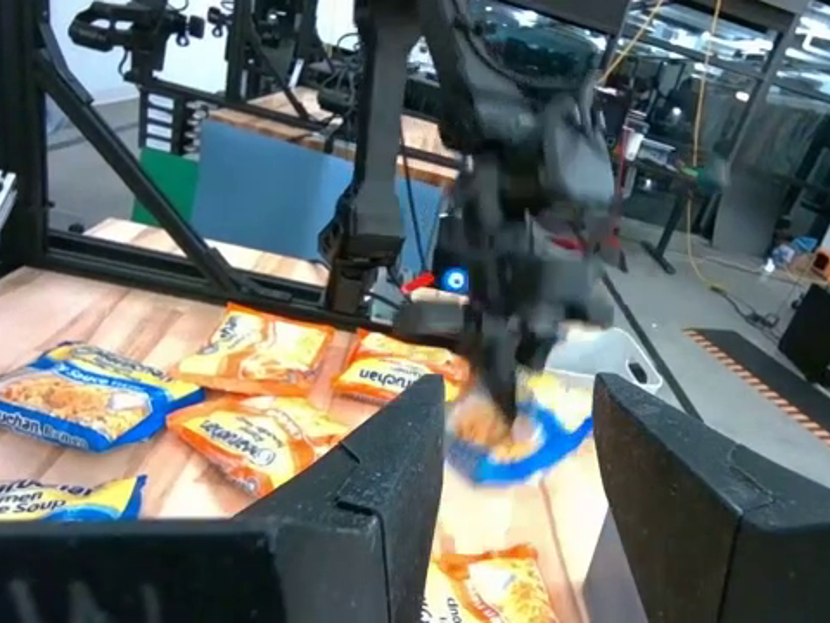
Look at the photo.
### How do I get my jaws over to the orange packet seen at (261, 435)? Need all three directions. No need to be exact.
18 centimeters to the left, 19 centimeters down, 29 centimeters forward

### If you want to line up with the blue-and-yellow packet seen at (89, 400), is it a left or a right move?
Left

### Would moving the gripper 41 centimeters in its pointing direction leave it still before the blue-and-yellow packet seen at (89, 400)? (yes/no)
No

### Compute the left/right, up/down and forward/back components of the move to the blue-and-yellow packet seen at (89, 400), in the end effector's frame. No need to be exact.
31 centimeters to the left, 16 centimeters down, 28 centimeters forward

